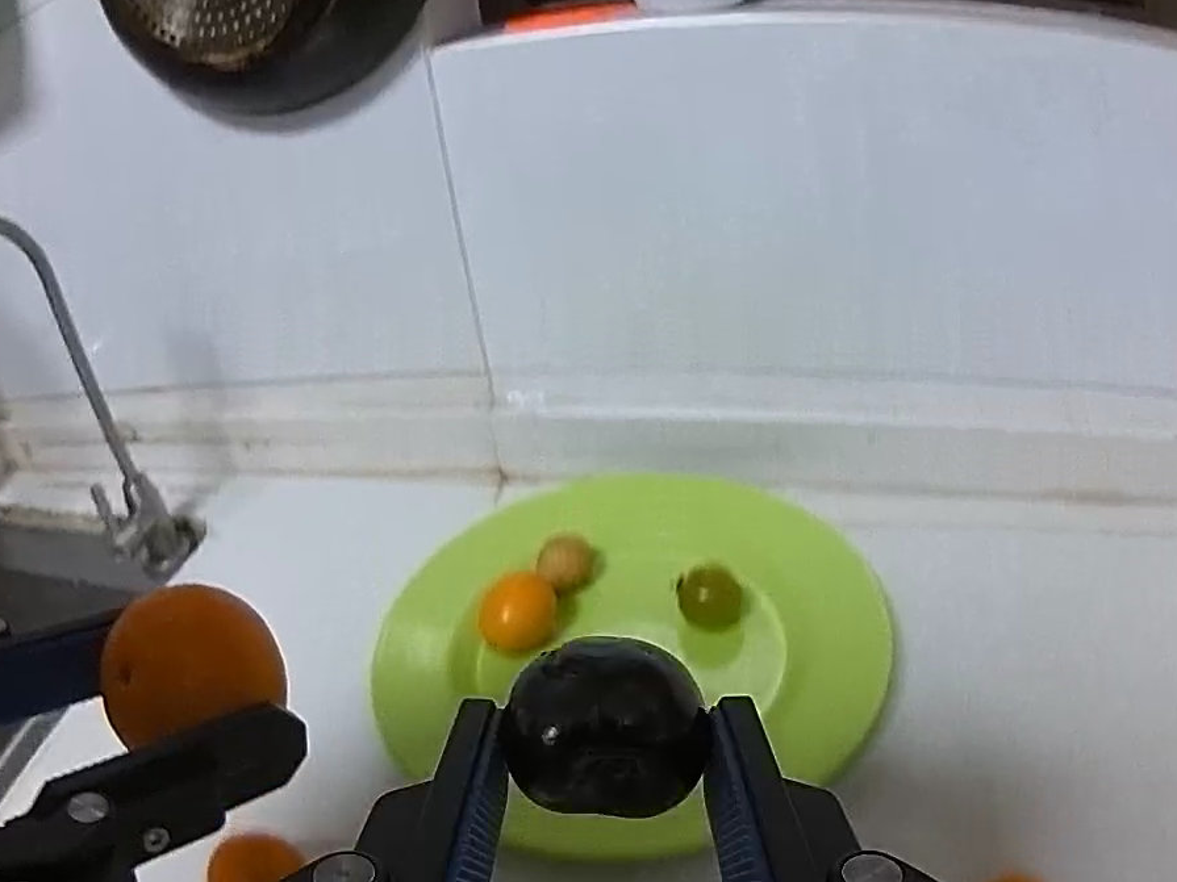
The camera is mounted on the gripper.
Which direction, right or left, should a viewer glance to move from the small orange fruit at <187, 652> over to the green fruit at <706, 593> in this picture?
right
Which one, the dark round fruit at <604, 717> or the small orange fruit at <187, 652>, is not the leftmost of the two?
the dark round fruit
